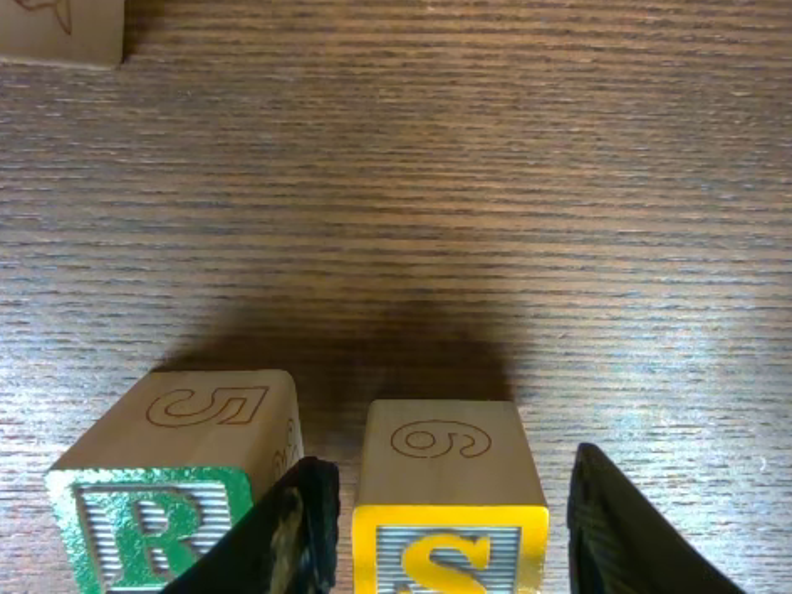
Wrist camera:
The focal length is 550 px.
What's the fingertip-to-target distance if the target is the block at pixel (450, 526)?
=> 14 mm
